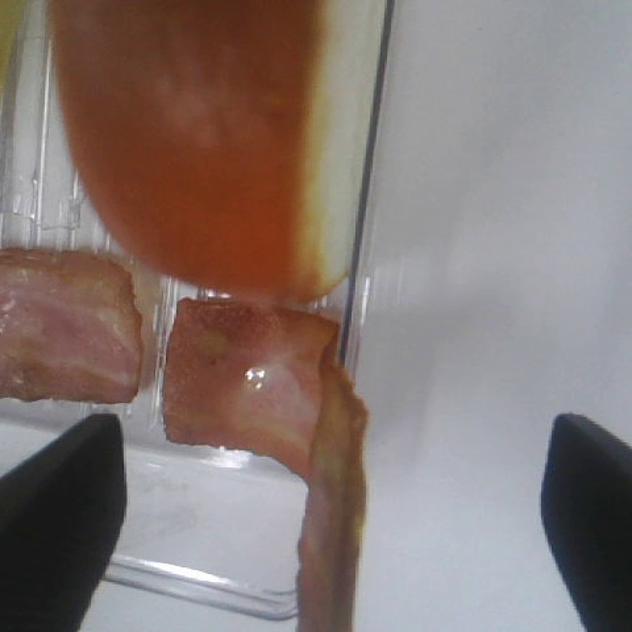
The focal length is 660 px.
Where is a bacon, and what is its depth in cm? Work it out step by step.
Pixel: (28, 325)
Endpoints: (24, 399), (29, 251)
Size in pixels = √((29 - 24)² + (399 - 251)²) = 148 px
Real size ≈ 4.4 cm
Distance = focal length · real size / size in pixels = 660 · 4.4 / 148 = 19.6 cm
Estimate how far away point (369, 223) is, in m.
0.180
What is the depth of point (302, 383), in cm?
18.1
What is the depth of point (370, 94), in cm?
17.4
